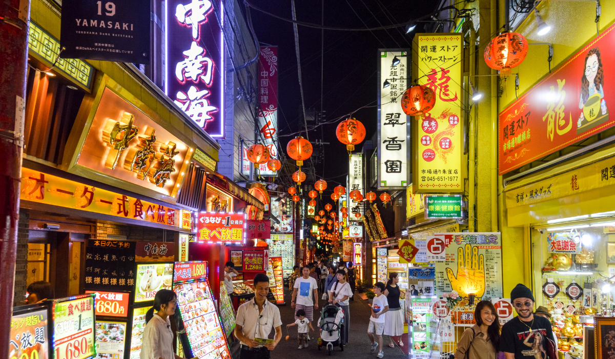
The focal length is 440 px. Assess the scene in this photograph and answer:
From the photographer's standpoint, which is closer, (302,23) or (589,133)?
(589,133)

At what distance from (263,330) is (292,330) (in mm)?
8914

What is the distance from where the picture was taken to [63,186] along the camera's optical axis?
590cm

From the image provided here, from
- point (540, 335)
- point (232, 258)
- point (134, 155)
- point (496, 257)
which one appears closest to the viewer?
point (540, 335)

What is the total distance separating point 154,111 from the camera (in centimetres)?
801

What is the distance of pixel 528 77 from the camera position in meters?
9.30

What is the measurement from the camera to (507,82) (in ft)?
34.6

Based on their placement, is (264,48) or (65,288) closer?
(65,288)

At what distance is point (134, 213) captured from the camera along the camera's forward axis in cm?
842

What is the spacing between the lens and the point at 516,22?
1020cm

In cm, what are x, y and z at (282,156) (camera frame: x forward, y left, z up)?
(3375, 195, 176)

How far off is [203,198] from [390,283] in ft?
19.5

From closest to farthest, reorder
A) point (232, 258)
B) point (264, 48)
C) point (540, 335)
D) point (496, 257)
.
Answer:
point (540, 335) → point (496, 257) → point (232, 258) → point (264, 48)

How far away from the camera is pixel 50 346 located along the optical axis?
3.85m

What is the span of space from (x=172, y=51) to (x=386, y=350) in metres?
10.5

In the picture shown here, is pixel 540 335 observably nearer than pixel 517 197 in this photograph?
Yes

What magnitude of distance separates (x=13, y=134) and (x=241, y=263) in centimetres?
2014

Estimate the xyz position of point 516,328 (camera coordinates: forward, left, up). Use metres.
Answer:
(5.51, -2.63, -1.87)

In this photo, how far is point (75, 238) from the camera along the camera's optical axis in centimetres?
870

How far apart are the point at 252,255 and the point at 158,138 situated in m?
10.9

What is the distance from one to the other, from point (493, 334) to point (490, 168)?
6403mm

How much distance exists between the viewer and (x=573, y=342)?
8.29m

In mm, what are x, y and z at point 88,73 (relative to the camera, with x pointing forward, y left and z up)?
(5703, 2849, 1376)
